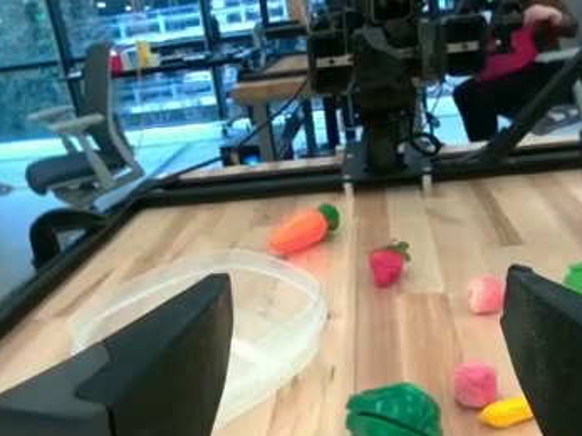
**The small red strawberry near (391,255) is where the dark green toy pepper needs to go. Does it have to move closer to the camera or farther from the camera?**
farther

**If the small red strawberry near (391,255) is your reference, is the dark green toy pepper up or down in this image?**
down

**Which way in the frame, right or left, does the small red strawberry near (391,255) need to be nudged to align with the gripper?**
left

**If the gripper stays put, must the dark green toy pepper move to the right to align with it? Answer yes or no.**
No.

